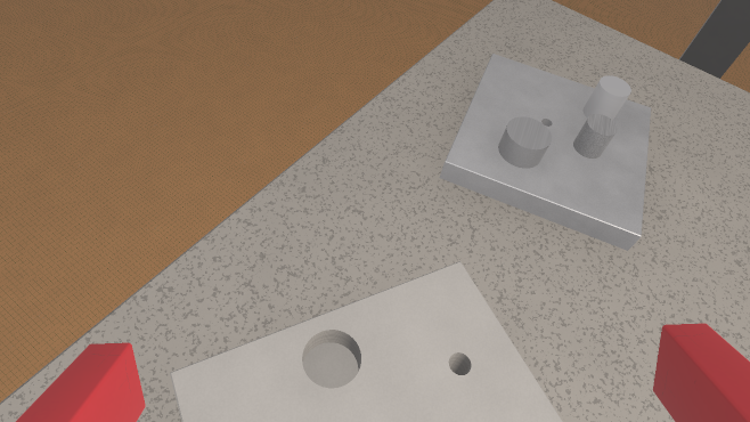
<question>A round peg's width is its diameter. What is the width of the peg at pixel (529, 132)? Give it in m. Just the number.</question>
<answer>0.029</answer>
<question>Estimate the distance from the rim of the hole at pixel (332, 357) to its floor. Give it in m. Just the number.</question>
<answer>0.013</answer>
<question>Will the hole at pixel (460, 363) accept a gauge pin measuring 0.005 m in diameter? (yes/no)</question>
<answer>Yes.</answer>
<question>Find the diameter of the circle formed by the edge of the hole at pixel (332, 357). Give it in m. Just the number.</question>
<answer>0.023</answer>
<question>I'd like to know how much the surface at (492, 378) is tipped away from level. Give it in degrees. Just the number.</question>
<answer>0</answer>
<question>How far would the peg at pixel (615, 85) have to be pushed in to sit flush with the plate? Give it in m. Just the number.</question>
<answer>0.026</answer>
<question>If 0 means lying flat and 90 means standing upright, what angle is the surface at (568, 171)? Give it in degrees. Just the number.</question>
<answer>0</answer>
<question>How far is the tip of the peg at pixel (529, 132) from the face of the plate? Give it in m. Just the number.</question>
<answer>0.017</answer>
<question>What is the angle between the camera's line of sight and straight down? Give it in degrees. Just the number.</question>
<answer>37</answer>
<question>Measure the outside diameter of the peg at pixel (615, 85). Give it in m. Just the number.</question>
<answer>0.021</answer>
